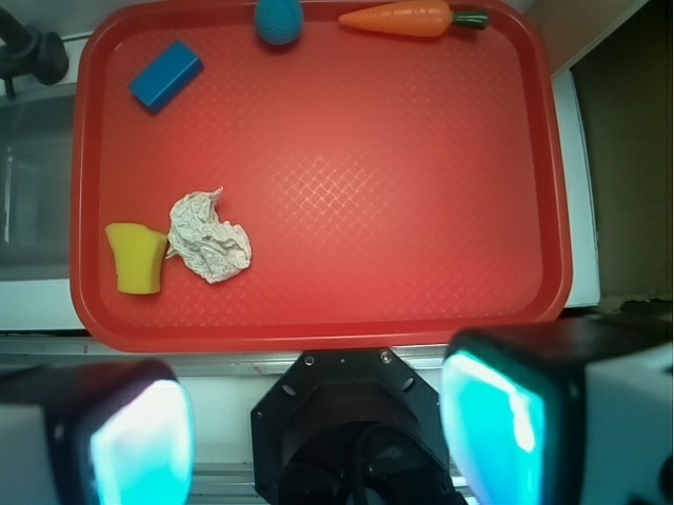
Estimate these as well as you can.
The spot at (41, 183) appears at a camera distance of 12 inches.
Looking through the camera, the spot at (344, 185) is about 12 inches away.
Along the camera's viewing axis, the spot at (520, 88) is 12 inches out.
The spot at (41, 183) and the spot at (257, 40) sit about 9 inches from each other.
